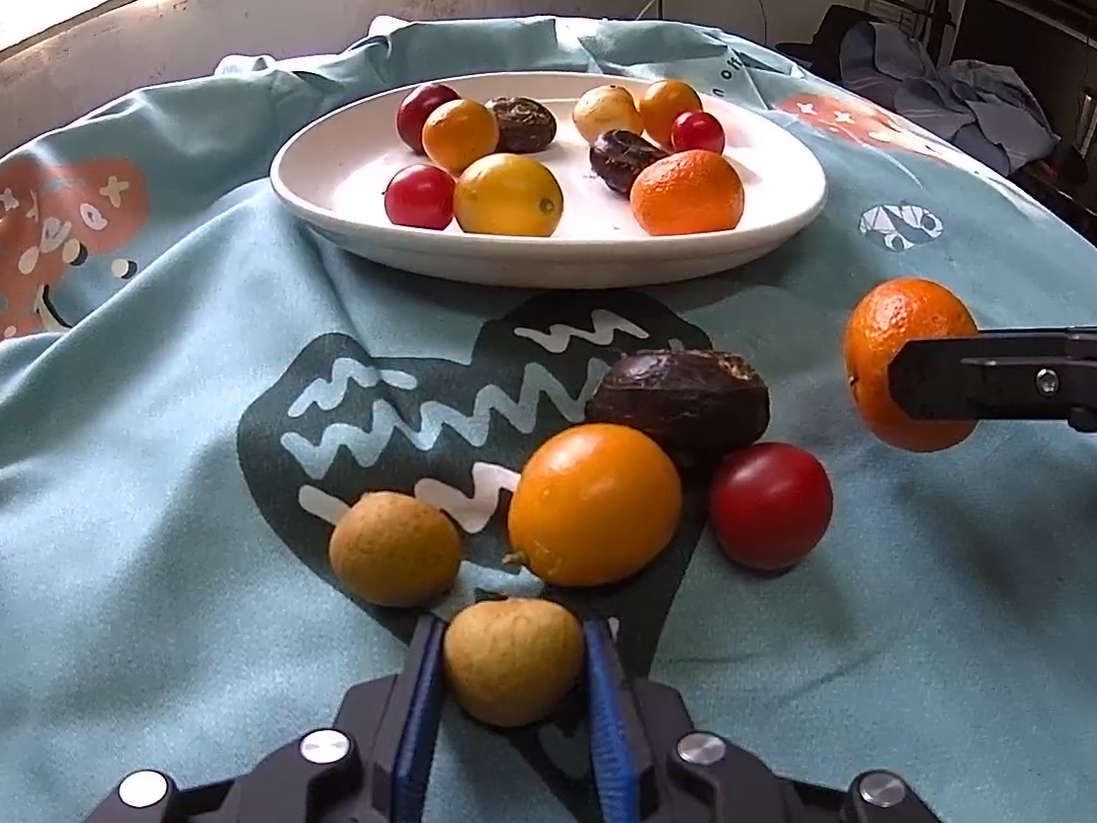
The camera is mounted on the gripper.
Query: To find the orange at x=595, y=505 in the image after spotting the dark fruit at x=770, y=500, should I look right or left?
Result: Left.
Query: If the image were rotated 180 degrees, which side would the white plate at x=331, y=175 be on, left or right?
Result: Right.
Query: Which way should the dark fruit at x=770, y=500 slide to get closer to the centre of the photo, left or right?
Result: Left.
Query: Sliding a ruler held flat across the picture from its bottom edge upward, which of the dark fruit at x=770, y=500 or the small tan fruit at x=512, y=656 does the ruler reach first?
Result: The small tan fruit.
